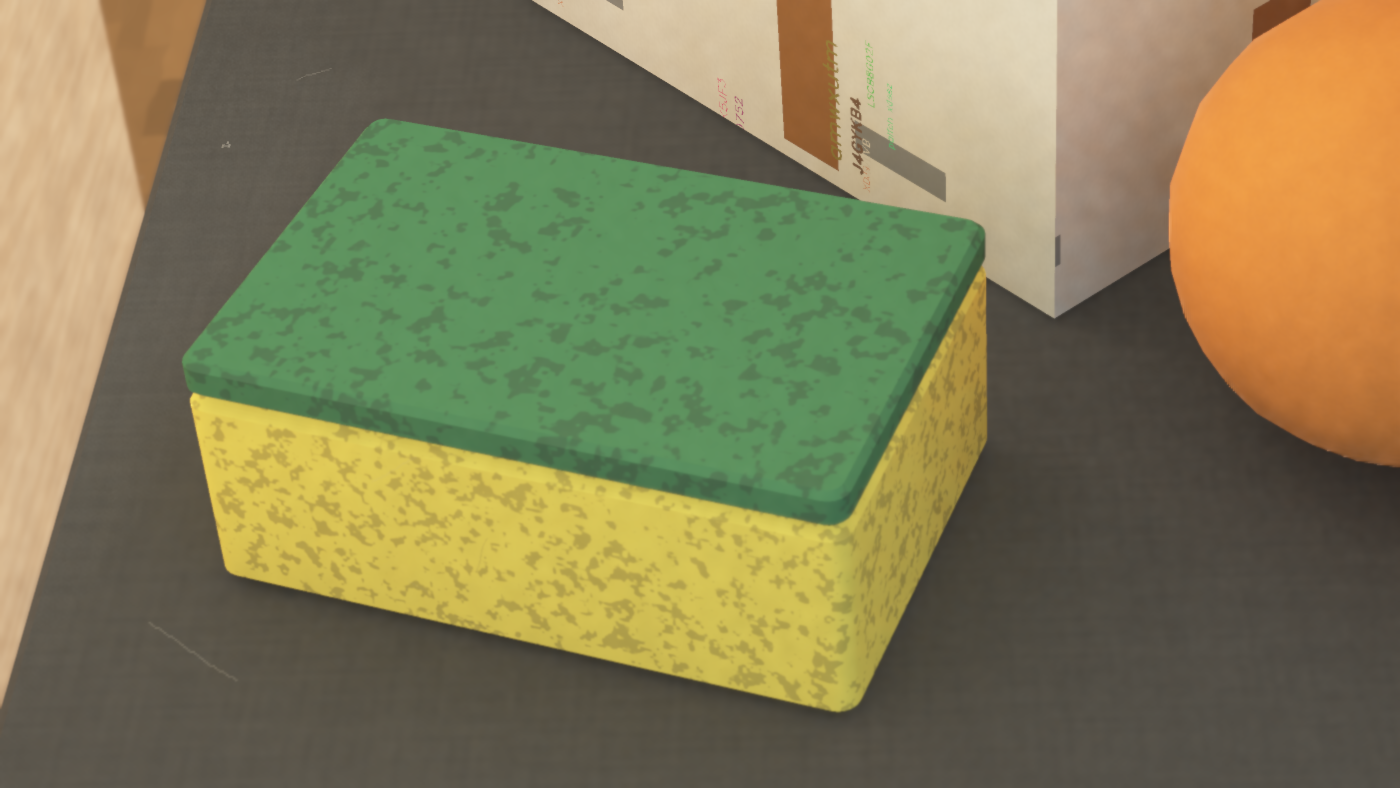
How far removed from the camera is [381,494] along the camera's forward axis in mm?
432

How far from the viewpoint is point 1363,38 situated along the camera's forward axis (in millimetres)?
432

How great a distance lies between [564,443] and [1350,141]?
11.2 centimetres

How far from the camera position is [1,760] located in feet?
1.414

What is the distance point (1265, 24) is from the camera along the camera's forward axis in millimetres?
492

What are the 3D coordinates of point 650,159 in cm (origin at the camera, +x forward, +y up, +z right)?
(53.2, 3.9, -0.8)

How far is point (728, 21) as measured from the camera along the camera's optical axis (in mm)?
525

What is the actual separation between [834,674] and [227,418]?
3.55 inches

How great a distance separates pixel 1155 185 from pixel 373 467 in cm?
13.8

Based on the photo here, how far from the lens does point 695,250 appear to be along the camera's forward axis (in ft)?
1.455

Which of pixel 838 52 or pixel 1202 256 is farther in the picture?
pixel 838 52

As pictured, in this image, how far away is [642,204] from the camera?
0.453 metres

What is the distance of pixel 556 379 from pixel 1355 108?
0.113 meters

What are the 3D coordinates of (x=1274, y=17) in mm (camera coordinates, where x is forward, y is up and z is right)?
(492, 59, 89)

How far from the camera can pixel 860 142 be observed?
510 mm

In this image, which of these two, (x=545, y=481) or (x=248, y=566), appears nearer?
(x=545, y=481)

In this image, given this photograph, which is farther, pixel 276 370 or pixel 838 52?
pixel 838 52
